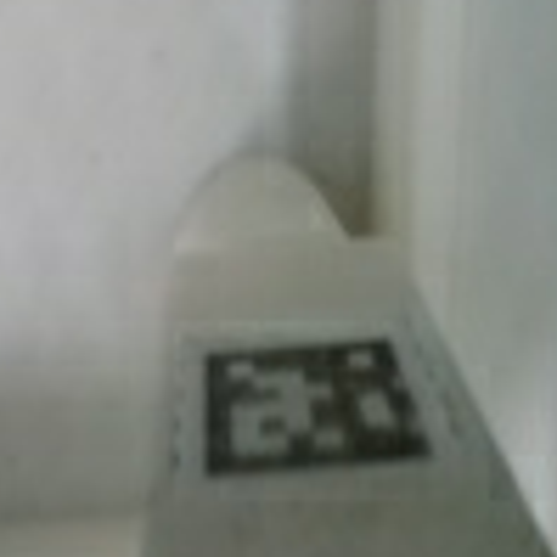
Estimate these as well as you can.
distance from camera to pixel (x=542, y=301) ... 5in
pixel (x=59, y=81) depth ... 6in
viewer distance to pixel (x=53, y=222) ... 6in
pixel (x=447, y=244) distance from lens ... 5in
